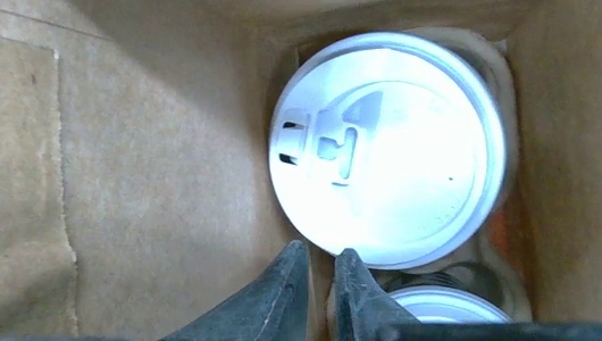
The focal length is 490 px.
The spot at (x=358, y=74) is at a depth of 0.145 meters.
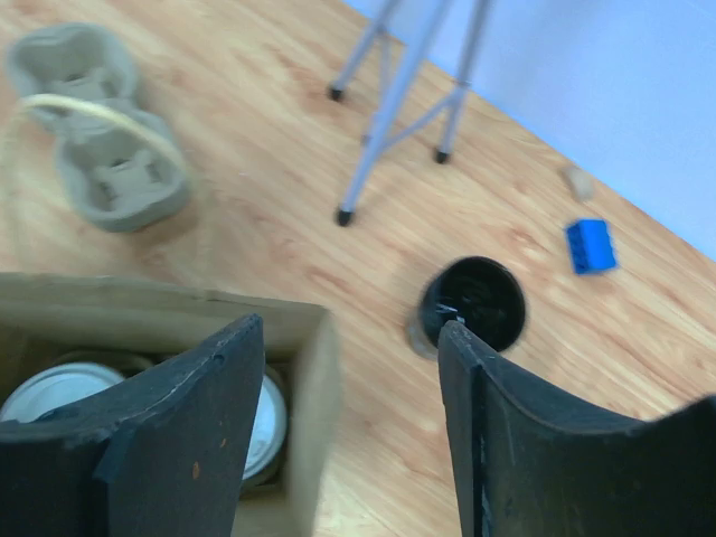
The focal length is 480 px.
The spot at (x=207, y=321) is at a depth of 0.280 meters.
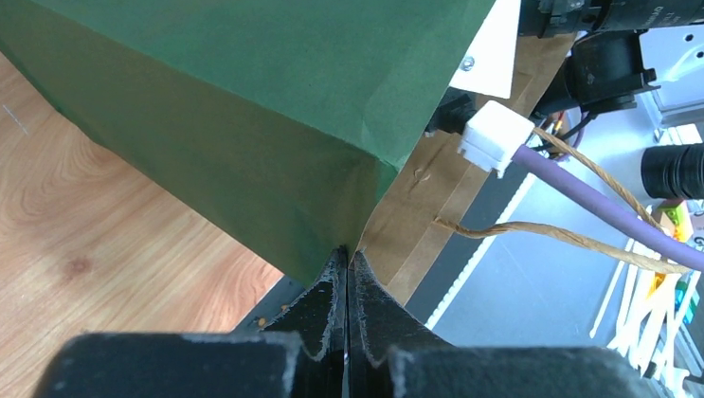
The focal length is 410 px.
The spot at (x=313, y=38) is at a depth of 0.115 meters.
